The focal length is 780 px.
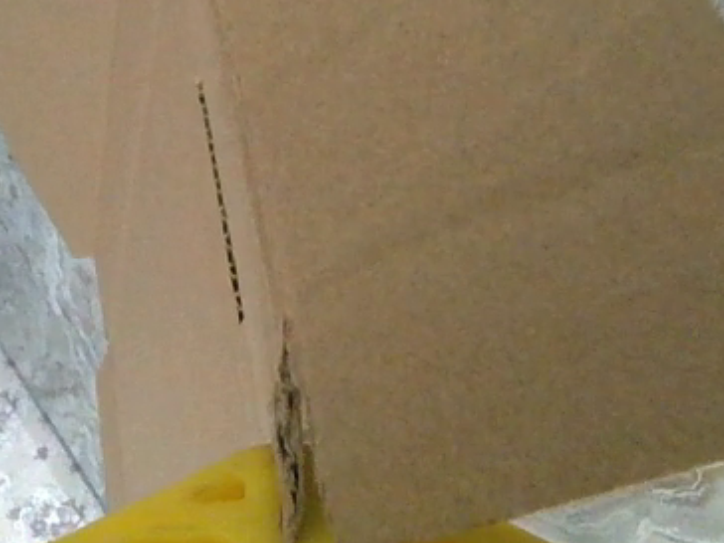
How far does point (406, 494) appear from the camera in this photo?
0.235ft

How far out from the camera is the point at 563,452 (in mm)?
70

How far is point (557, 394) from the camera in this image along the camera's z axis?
71 mm

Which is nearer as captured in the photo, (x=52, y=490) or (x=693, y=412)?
(x=693, y=412)

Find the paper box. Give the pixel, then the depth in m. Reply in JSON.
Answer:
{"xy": [478, 116], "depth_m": 0.077}

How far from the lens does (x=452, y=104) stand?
0.255 feet

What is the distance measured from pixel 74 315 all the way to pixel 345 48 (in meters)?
0.492

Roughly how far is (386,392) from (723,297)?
1.20 inches

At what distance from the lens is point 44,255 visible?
0.519 metres

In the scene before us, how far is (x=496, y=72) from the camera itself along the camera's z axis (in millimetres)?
78

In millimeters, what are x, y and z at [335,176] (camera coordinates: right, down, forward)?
(-3, -10, 78)

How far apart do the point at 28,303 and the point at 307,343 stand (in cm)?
56.5

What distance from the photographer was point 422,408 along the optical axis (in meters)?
0.073

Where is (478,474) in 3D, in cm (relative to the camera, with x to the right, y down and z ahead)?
(1.0, 1.8, 7.1)

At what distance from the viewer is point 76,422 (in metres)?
0.626

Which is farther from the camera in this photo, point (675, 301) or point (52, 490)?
point (52, 490)

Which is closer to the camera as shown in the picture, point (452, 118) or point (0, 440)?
point (452, 118)
